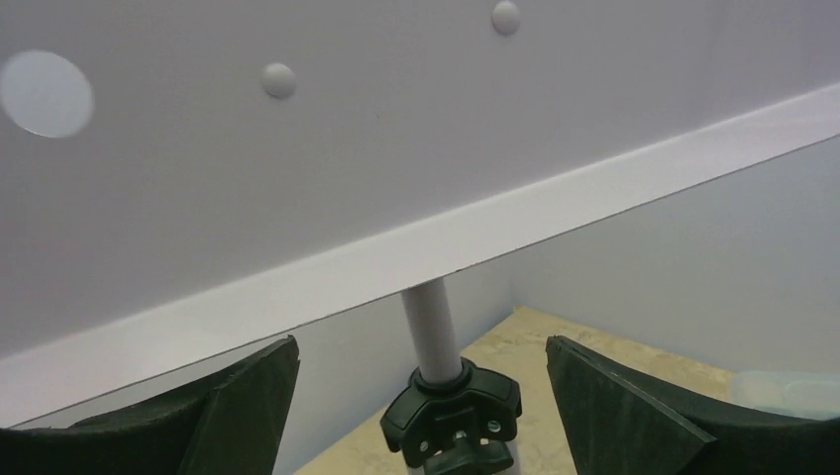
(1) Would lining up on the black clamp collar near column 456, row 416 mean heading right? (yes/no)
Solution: yes
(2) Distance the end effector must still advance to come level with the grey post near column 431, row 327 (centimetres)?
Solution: The grey post near column 431, row 327: 1.7 cm.
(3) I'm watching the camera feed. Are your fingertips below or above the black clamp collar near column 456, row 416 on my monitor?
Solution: In the photo, the fingertips are above the black clamp collar near column 456, row 416.
